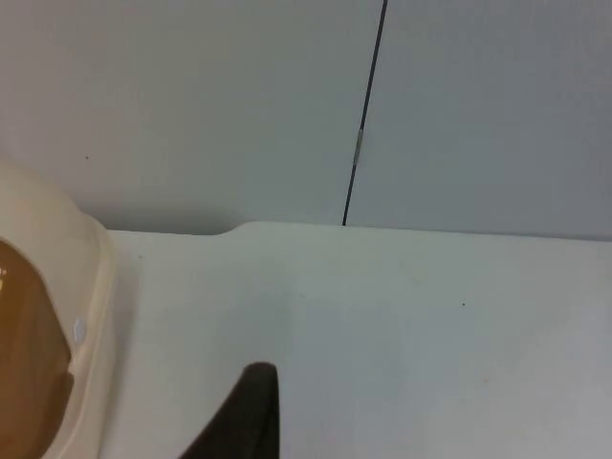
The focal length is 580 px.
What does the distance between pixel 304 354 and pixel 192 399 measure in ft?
0.379

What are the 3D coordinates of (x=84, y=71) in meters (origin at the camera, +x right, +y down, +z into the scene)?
(-0.208, -0.165, 0.555)

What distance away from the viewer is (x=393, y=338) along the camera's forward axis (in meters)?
0.600

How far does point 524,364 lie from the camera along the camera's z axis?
0.591 m

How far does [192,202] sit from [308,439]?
308mm

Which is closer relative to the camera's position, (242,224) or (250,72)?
(250,72)

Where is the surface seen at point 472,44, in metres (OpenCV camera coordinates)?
(0.152, -0.183, 0.531)

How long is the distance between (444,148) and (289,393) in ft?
0.988

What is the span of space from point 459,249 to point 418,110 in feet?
0.638

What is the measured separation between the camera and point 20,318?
35.4 centimetres

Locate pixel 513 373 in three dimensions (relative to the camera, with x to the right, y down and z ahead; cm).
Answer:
(20.7, 12.7, 58.3)

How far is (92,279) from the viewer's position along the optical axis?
438 millimetres

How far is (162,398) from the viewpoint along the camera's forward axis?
53.5 cm

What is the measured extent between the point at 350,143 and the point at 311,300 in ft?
0.566

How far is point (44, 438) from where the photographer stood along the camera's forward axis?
365 millimetres

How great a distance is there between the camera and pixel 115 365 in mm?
554

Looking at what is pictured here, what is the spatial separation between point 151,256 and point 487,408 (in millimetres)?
384

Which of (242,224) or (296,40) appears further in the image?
(242,224)

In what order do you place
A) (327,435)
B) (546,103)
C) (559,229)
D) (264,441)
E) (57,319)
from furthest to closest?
(559,229) > (546,103) > (327,435) > (57,319) > (264,441)

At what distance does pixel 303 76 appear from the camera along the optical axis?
1.824 feet

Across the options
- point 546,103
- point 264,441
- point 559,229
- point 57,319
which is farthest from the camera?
point 559,229

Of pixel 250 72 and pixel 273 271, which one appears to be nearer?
pixel 250 72

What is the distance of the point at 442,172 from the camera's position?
2.125 feet
